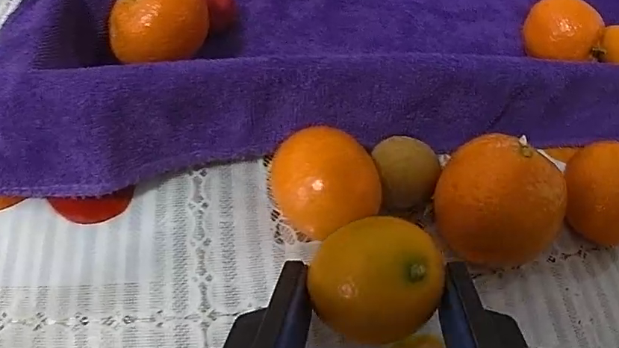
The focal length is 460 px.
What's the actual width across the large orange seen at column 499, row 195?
Best guess: 40 millimeters.
